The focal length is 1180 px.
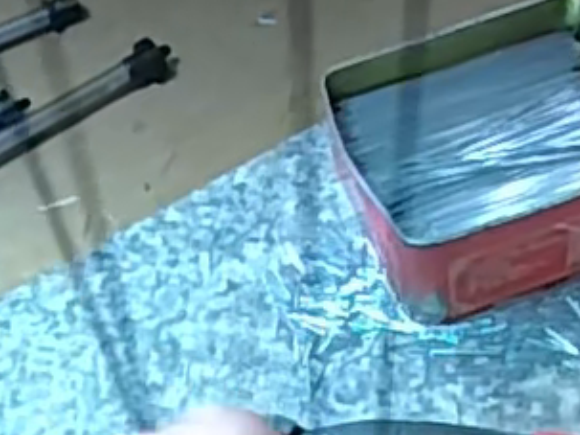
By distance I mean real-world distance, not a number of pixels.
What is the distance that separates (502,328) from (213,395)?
0.107 meters

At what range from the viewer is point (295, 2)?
23.71 inches

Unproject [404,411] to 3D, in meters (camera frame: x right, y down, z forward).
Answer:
(0.040, 0.067, 0.415)

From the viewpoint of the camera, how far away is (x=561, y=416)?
0.404 m

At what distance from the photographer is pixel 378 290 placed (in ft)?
1.458

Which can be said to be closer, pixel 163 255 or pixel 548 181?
pixel 548 181

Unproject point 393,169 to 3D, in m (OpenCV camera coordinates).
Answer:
(0.040, -0.018, 0.450)

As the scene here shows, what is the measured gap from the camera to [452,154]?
45.2cm

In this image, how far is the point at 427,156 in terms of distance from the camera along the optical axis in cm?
45.3

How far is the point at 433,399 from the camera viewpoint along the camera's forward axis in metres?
0.416

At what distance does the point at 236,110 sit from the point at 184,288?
12.6cm

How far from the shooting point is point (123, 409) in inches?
16.97

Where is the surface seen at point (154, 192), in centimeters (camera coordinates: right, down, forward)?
(-6.0, -1.1, 53.0)

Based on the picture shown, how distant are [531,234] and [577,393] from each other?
2.23 inches

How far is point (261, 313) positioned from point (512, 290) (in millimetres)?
94

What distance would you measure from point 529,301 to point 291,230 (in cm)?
9.9

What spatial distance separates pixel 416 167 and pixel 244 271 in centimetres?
7.8

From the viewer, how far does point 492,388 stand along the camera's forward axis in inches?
16.31

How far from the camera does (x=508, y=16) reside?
18.44 inches
